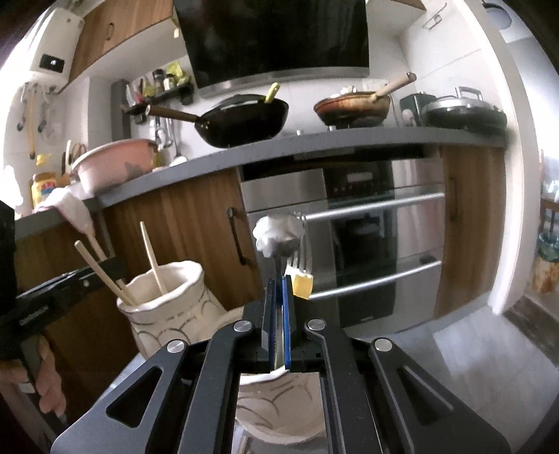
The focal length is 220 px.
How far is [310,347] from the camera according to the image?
0.236 feet

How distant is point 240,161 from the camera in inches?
18.28

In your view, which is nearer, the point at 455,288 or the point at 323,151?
the point at 323,151

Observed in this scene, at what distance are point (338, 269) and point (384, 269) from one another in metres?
0.14

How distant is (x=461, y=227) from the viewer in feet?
1.77

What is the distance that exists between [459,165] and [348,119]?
0.43m

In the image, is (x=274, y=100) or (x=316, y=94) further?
(x=316, y=94)

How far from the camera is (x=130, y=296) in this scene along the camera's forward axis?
13.8cm

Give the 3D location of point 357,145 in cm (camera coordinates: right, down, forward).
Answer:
(18.3, -20.1, 45.7)

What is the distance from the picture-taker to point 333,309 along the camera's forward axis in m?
0.60

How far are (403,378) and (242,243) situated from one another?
1.675ft

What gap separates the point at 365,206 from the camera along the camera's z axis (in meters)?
0.49

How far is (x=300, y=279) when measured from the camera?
151mm

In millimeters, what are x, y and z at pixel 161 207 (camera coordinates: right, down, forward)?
(-318, -62, 515)

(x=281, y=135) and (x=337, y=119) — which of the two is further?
(x=281, y=135)

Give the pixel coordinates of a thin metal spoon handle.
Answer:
(278, 268)

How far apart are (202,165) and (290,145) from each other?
208mm

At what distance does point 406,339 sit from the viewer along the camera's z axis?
0.21m
